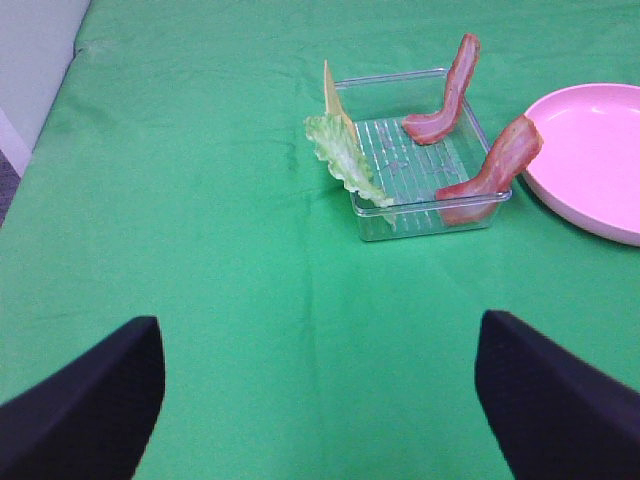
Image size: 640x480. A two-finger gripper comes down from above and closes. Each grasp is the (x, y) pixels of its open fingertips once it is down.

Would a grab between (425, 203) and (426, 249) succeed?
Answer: Yes

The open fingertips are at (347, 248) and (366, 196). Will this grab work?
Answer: No

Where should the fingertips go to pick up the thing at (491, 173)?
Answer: [[391, 246], [407, 196]]

